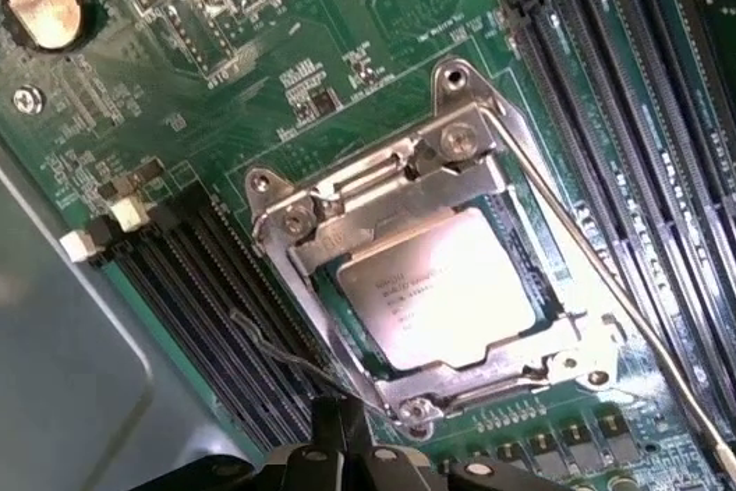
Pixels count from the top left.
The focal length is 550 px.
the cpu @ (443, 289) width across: 4.3 cm
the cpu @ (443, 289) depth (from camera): 14.6 cm
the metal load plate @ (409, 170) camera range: 13.8 cm
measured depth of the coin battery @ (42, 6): 13.7 cm
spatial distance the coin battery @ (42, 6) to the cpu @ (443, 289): 12.6 cm
